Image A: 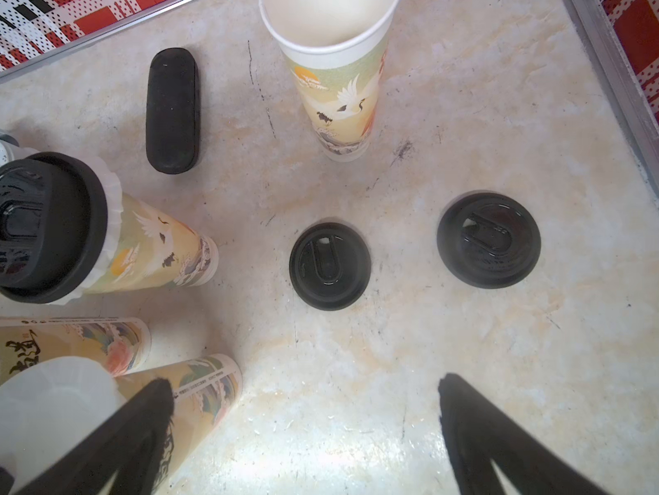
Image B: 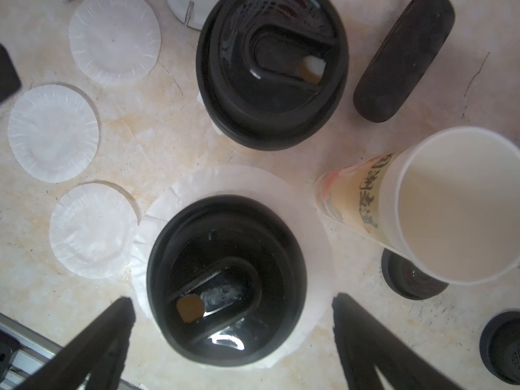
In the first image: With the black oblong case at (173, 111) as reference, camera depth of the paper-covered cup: closer.
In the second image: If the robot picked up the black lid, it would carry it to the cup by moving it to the right in the frame.
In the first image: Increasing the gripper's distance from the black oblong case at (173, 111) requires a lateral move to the right.
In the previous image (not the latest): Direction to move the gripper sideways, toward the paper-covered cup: left.
